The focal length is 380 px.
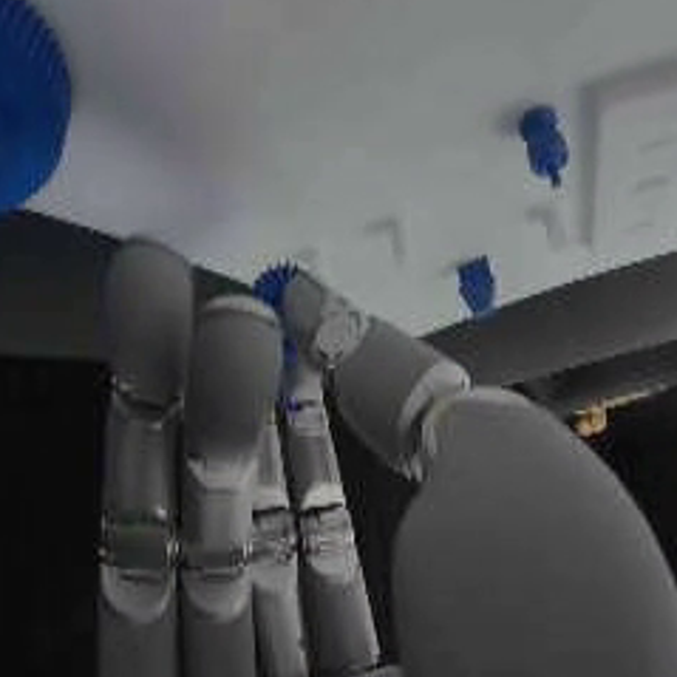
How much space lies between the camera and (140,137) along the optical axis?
0.102m

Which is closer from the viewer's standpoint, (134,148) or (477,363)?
(134,148)

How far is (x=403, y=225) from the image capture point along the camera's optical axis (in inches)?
6.57

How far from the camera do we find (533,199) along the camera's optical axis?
0.155 meters

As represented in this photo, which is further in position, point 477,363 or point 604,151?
point 477,363

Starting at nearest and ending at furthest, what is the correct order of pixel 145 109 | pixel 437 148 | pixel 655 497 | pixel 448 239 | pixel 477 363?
1. pixel 145 109
2. pixel 437 148
3. pixel 448 239
4. pixel 477 363
5. pixel 655 497

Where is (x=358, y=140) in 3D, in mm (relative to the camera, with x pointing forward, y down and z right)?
(121, -52, 6)

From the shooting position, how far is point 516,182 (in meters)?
0.145

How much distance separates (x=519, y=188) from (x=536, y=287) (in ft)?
0.373

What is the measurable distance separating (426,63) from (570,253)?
0.503 ft

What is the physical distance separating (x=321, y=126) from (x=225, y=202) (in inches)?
1.70

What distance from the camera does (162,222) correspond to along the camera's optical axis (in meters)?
0.137

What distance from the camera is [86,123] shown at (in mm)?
91

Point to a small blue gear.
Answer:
[276,287]

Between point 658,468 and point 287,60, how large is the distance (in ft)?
9.752

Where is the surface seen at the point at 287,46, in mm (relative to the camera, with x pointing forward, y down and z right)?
(89, -59, -13)

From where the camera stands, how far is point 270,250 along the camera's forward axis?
16.9 centimetres

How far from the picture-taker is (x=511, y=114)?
0.371ft
